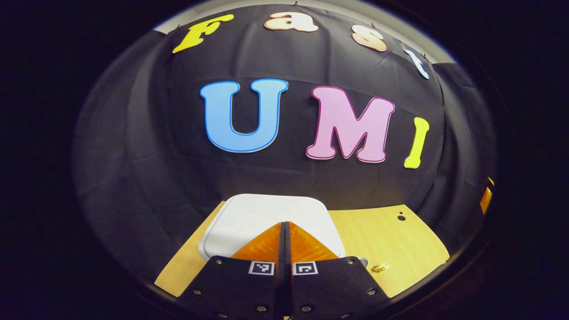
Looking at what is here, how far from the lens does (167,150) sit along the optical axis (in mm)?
530

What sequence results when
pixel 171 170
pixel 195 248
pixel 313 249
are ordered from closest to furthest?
1. pixel 313 249
2. pixel 195 248
3. pixel 171 170

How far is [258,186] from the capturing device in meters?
0.599

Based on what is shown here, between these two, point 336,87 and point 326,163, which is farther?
point 326,163

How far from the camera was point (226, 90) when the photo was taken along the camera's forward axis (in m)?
0.433

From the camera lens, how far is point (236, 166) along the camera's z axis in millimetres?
560

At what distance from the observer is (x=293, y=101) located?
455 millimetres

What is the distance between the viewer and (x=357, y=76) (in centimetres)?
39.9

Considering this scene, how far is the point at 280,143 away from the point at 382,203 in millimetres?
673

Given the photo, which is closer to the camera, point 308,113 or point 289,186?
point 308,113

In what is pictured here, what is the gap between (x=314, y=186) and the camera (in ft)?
1.951

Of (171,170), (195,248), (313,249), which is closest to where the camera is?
(313,249)

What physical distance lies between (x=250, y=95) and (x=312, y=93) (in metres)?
0.224

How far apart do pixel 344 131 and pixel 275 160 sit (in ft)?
0.964

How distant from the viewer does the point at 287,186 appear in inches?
23.49

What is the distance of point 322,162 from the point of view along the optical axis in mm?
544

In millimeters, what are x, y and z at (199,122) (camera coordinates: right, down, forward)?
(-348, -196, 482)

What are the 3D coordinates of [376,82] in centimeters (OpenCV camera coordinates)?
(37.9, -38.4, 39.7)

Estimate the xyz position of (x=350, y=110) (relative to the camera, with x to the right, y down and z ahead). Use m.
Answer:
(0.245, -0.226, 0.455)

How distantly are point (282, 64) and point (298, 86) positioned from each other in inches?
4.60

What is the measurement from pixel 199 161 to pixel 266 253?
0.603 meters

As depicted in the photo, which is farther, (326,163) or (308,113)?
(326,163)

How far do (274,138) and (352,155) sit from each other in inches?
12.41
